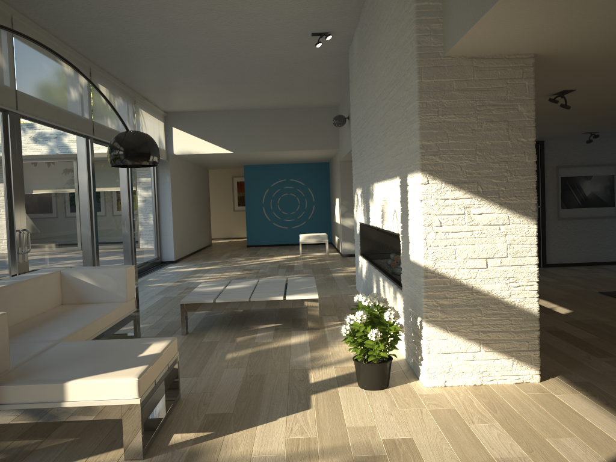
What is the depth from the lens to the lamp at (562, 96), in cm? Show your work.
Edge pixels: (548, 100), (576, 89)
True size across the line of sight ≈ 24.5 cm
Size in the image = √((576 − 548)² + (100 − 89)²) = 30 px
Focal length ≈ 530 px
Distance = focal length × true size / size in the image = 530 × 24.5 / 30 = 432.8 cm
